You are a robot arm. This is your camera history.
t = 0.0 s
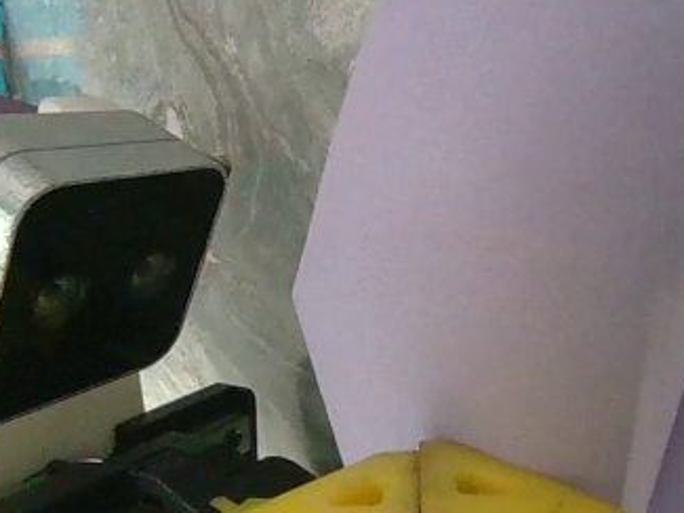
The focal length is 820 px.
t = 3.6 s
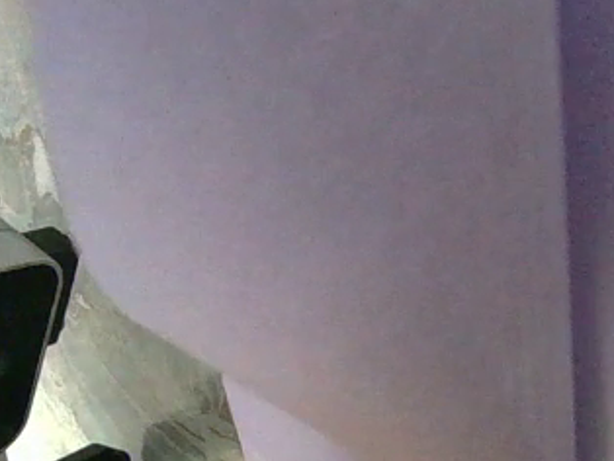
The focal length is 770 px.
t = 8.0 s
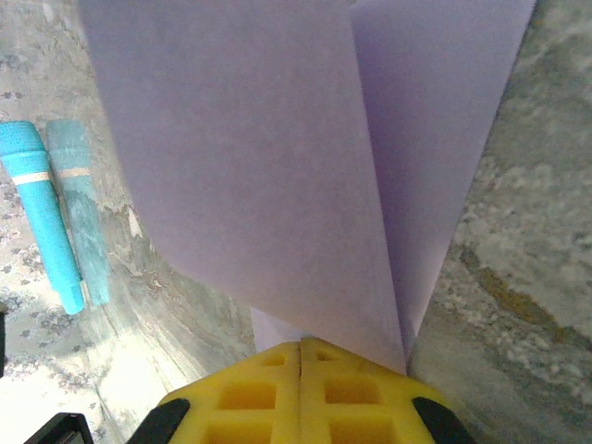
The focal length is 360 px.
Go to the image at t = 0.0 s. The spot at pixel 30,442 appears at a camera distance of 16.1 cm.
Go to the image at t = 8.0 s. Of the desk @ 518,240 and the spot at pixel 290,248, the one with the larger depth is the spot at pixel 290,248.
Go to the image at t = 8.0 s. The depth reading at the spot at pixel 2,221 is 59.8 cm.
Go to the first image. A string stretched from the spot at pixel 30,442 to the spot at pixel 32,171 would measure 6.6 cm.
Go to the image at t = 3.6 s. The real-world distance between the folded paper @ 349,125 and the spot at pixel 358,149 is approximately 0.3 cm.
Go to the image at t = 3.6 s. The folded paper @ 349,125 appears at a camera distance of 8.1 cm.
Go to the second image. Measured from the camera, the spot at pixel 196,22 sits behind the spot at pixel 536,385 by 3.2 cm.
